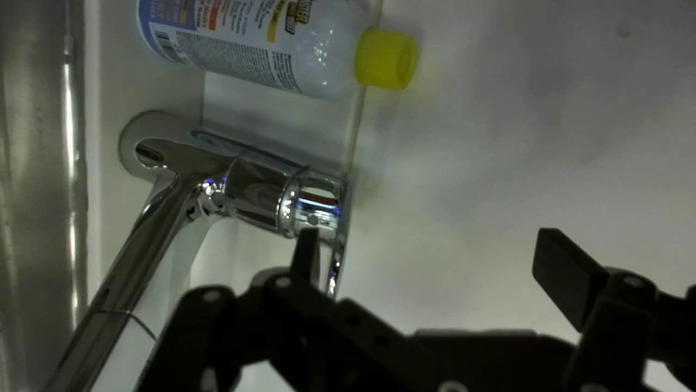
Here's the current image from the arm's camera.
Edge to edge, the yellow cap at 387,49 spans 3.7cm.
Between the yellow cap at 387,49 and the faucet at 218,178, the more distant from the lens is the faucet.
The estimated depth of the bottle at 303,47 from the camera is 23.4cm.
